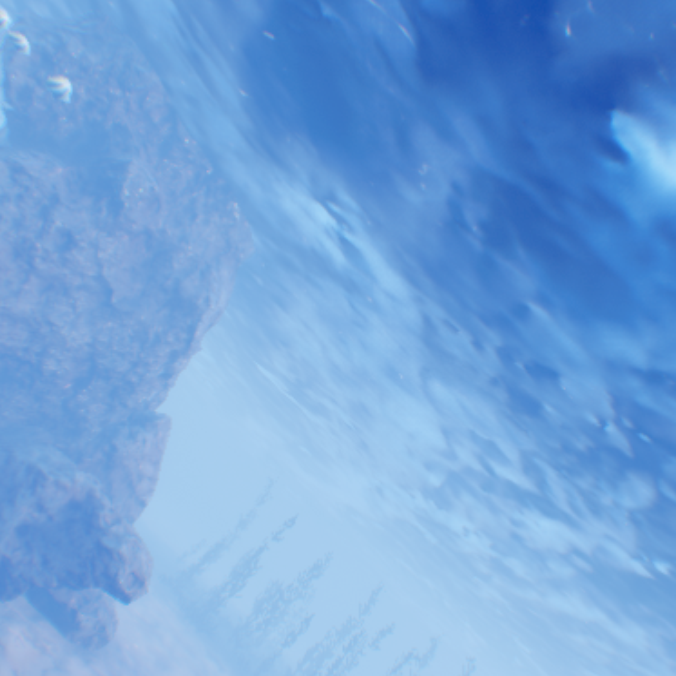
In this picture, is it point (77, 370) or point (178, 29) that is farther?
point (77, 370)

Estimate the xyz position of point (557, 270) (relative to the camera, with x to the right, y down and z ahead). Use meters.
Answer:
(4.27, -1.26, 11.34)

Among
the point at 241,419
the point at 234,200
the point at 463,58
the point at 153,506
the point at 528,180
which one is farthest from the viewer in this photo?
the point at 241,419

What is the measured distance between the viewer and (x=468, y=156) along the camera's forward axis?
36.4 ft

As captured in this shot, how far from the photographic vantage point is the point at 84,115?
1830cm

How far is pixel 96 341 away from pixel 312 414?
63.3 feet

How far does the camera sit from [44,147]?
17.8 metres

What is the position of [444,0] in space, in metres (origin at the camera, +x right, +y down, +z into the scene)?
(1.64, -5.08, 9.28)

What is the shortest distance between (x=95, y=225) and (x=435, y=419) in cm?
1305

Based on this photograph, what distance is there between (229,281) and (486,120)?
13.1 meters

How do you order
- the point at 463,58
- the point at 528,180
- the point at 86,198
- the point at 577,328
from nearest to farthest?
the point at 463,58, the point at 528,180, the point at 577,328, the point at 86,198

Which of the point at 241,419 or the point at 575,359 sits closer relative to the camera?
the point at 575,359

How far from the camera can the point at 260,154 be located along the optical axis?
17.3 meters

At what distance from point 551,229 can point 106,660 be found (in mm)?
15945

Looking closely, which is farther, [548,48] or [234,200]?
[234,200]

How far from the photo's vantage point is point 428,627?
75769mm

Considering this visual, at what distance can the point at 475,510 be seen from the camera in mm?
25299

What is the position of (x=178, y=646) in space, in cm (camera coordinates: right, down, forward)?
(-652, 1268, 2289)

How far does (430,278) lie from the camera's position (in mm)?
14946

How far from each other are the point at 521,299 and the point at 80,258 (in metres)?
12.4

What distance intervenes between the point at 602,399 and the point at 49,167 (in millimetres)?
15885

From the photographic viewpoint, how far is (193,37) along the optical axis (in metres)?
15.6

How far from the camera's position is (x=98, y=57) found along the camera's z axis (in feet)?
58.6
